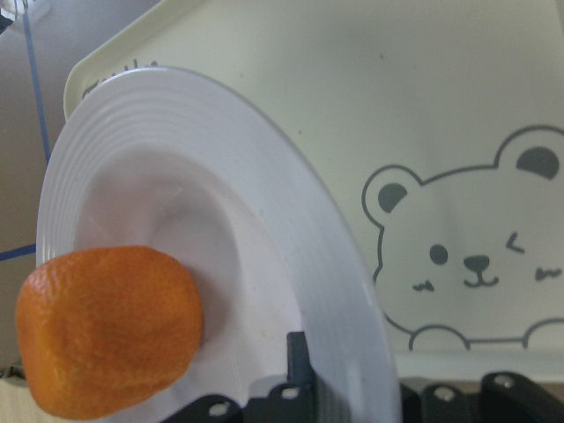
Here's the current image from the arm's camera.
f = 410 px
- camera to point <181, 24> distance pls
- 29.8 cm
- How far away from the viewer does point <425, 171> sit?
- 21.4 cm
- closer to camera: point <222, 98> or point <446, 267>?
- point <222, 98>
